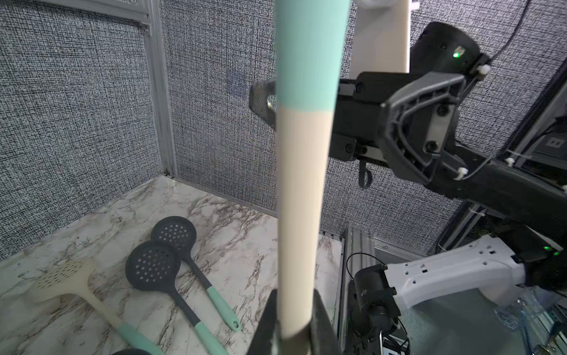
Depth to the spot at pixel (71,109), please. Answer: 523 millimetres
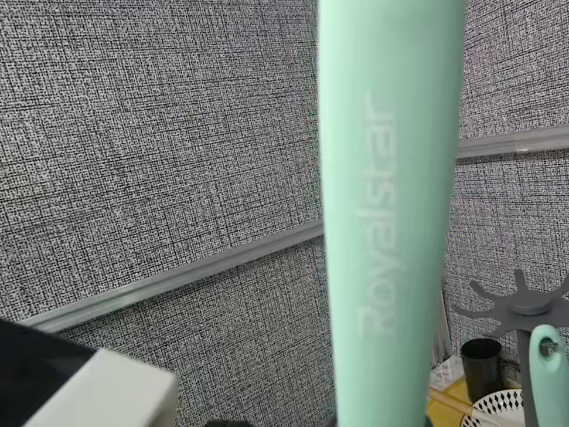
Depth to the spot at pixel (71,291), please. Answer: 708 millimetres
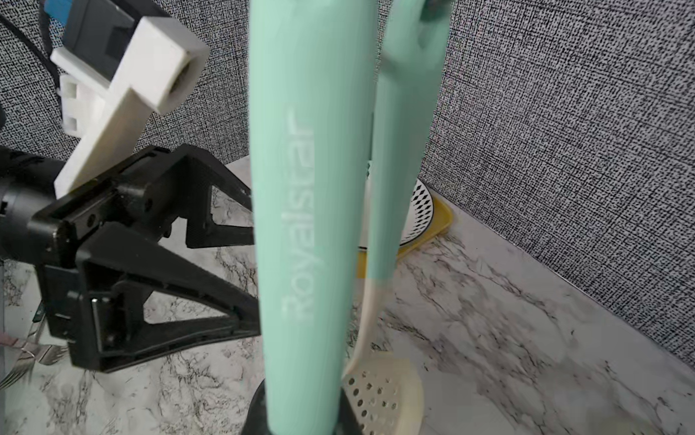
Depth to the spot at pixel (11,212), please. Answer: 136 millimetres
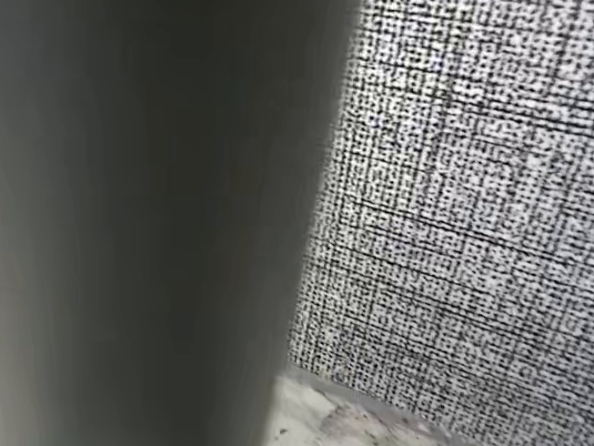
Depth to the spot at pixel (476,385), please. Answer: 390 millimetres
